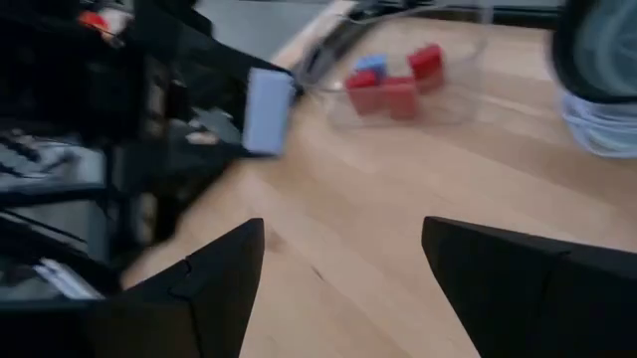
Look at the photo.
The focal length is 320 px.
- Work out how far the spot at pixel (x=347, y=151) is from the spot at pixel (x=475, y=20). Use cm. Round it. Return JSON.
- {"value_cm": 32}
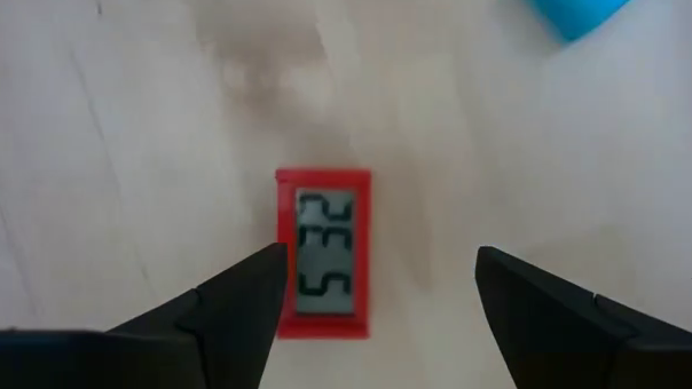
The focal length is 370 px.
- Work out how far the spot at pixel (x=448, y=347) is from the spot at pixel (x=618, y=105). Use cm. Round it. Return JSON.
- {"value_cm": 12}
